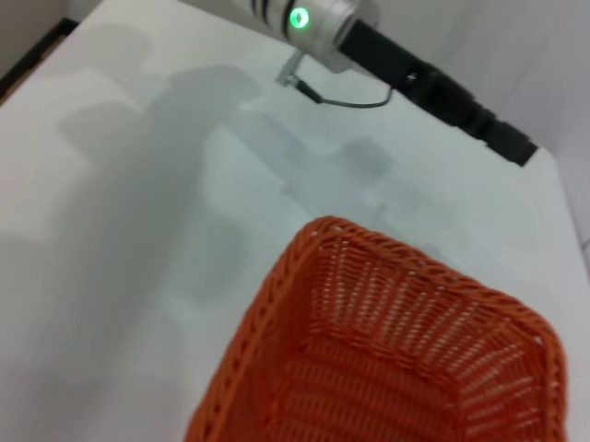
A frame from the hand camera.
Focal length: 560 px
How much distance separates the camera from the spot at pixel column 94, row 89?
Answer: 52.5 centimeters
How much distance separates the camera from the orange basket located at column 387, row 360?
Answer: 41.6 centimeters
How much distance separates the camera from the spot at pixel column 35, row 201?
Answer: 42.2 centimeters
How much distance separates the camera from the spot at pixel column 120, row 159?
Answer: 47.8 centimeters
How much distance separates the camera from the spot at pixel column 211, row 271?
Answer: 43.3 centimeters
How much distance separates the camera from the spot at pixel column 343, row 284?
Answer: 40.4 centimeters
